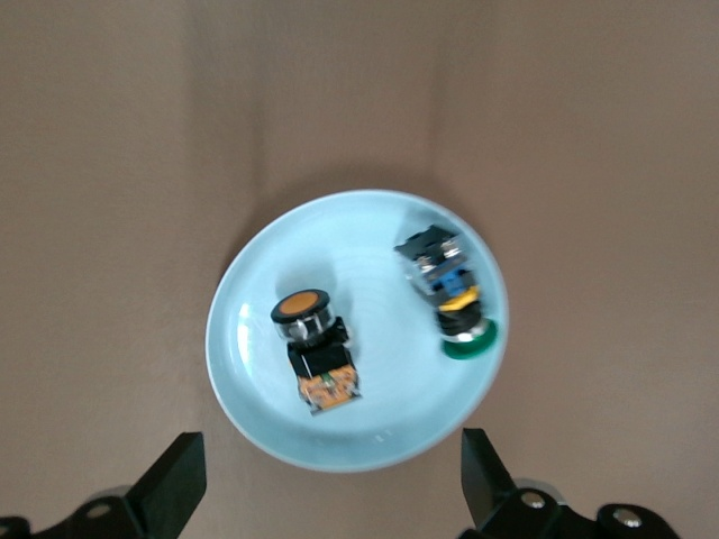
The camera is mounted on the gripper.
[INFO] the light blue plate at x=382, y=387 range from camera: 29.9cm
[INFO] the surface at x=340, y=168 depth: 25.0cm
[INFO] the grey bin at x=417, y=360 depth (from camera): not in this picture
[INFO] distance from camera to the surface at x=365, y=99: 24.1cm
